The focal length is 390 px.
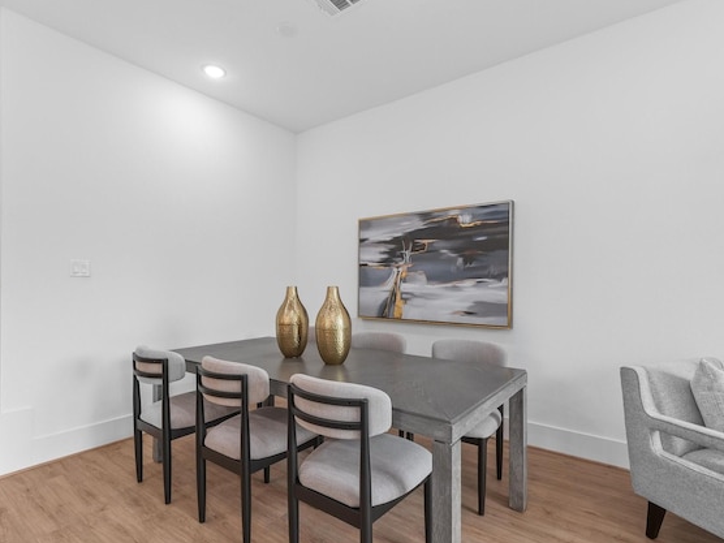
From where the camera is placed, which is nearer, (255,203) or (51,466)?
(51,466)

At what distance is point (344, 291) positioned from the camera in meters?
3.86

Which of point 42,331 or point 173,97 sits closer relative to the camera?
point 42,331

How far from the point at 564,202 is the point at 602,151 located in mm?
376

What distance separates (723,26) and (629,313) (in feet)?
5.53

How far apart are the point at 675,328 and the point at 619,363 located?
0.37 meters

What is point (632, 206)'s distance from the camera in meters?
2.39

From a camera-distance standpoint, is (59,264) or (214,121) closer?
(59,264)

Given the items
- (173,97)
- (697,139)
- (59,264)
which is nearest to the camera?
(697,139)

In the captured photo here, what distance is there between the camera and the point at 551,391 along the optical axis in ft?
8.69

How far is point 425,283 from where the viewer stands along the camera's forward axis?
3.23 meters

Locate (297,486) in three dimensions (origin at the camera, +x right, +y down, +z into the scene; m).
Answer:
(-0.26, 0.86, 1.51)

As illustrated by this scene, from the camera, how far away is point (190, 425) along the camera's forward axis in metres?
2.13

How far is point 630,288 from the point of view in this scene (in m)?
2.37

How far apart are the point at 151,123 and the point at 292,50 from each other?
129cm

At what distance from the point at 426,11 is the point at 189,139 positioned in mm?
2180

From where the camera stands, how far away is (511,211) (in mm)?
2802

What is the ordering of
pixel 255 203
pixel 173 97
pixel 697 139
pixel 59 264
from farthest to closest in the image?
pixel 255 203 > pixel 173 97 > pixel 59 264 > pixel 697 139

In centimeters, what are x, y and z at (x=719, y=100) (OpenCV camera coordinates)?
(202, -96, 217)

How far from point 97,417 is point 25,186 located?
1.62 metres

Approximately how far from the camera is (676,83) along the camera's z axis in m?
2.29

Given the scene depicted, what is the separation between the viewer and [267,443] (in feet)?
5.82

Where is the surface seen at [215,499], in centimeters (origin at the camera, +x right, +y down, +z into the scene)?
(-80, 125, 208)
